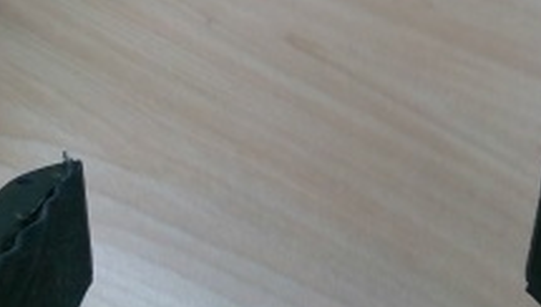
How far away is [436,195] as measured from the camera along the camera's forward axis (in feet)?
0.683

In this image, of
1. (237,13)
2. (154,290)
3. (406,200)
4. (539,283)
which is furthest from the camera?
(237,13)

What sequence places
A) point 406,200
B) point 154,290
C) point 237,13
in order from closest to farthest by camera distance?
point 154,290
point 406,200
point 237,13

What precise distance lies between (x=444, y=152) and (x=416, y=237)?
41 mm

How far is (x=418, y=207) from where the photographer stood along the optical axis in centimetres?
20.5

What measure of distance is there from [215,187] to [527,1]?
18.4 centimetres

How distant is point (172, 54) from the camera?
0.238m

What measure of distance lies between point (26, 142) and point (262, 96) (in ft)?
0.313

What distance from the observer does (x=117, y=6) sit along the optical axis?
0.828ft

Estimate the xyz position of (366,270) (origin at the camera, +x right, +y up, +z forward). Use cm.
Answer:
(3.3, -4.1, 19.1)

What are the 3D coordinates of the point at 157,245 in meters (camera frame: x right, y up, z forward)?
(-0.040, -0.032, 0.191)

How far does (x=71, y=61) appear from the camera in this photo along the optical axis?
233 millimetres

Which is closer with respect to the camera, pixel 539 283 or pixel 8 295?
pixel 8 295

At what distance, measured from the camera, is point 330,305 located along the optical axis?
183mm

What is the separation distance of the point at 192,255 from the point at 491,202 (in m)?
0.113

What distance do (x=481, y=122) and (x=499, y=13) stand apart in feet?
0.226

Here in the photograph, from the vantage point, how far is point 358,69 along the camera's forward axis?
0.240 m

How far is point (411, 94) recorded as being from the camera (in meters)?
0.234

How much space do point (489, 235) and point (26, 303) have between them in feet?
0.559

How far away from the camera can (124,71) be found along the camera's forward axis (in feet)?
0.760

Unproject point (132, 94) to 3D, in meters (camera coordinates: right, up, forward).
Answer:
(-0.057, 0.024, 0.225)

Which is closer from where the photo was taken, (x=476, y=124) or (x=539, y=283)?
(x=539, y=283)

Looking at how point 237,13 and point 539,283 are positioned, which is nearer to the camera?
point 539,283
